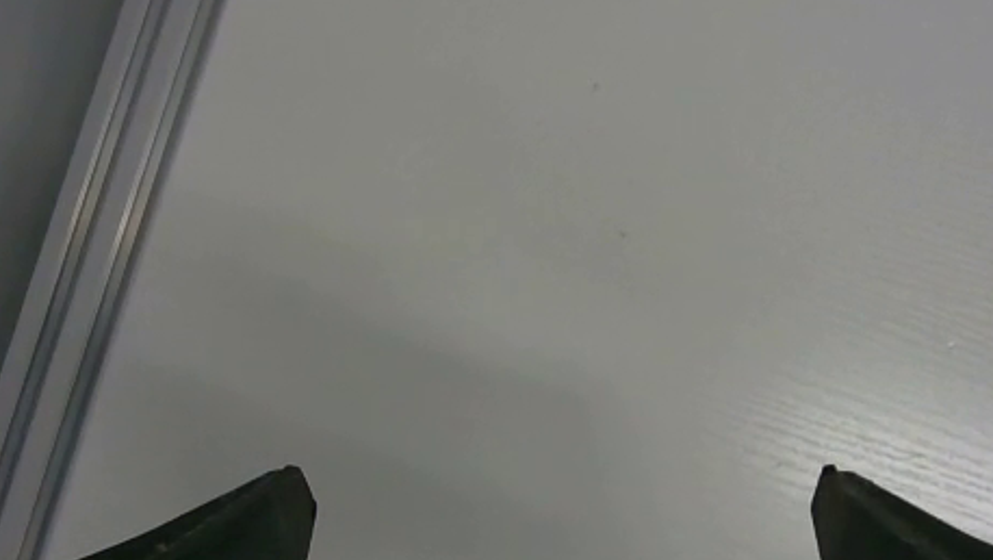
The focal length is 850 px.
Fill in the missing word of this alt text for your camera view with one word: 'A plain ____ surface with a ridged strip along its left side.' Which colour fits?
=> Grey
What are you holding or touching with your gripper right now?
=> Nothing can be seen between the gripper's fingers, and they don't appear to be touching anything.
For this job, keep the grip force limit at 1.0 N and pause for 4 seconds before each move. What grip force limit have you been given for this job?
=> The grip force limit is 1.0 N.
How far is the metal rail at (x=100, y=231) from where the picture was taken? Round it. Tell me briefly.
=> 31 centimetres.
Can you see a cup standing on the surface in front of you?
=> No, there's no cup.
